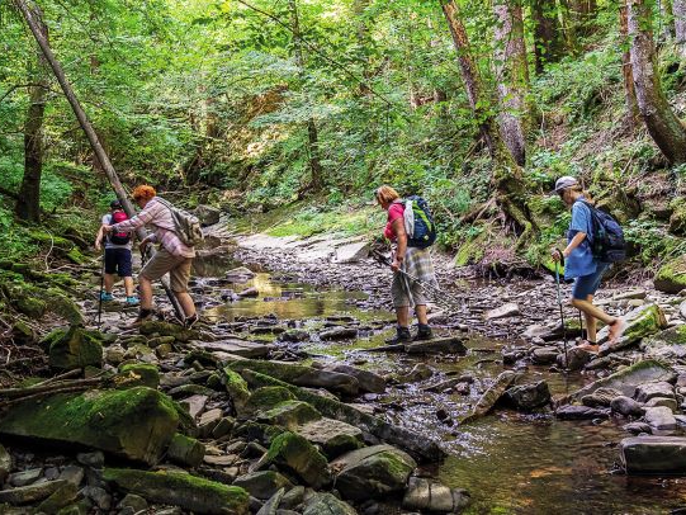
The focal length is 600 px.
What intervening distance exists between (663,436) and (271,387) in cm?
316

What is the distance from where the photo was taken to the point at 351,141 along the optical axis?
2504cm

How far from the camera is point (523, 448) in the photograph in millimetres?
4858

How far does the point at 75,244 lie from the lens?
17.9 m

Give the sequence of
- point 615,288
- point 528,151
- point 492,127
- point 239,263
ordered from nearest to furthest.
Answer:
point 615,288, point 492,127, point 528,151, point 239,263

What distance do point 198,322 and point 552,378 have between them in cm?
518

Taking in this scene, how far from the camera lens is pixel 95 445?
12.7 ft

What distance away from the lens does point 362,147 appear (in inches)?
964

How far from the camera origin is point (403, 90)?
72.1 ft

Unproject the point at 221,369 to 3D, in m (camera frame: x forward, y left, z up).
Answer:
(5.76, 1.17, -1.08)

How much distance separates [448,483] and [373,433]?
0.79 meters

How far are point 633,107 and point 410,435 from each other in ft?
41.6

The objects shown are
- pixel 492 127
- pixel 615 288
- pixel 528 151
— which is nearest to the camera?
pixel 615 288

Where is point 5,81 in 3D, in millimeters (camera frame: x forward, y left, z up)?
(12796, 7150, 3724)

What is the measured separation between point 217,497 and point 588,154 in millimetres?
14503

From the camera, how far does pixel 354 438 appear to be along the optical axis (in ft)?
14.7

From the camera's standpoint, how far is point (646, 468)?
13.8 feet

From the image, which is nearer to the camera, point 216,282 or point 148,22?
point 148,22

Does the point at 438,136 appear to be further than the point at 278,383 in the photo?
Yes

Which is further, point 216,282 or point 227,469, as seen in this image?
point 216,282

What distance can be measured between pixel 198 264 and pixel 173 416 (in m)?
17.3

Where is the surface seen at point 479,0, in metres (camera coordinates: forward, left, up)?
(7.04, -1.61, 3.03)

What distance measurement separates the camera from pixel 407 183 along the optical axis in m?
19.4
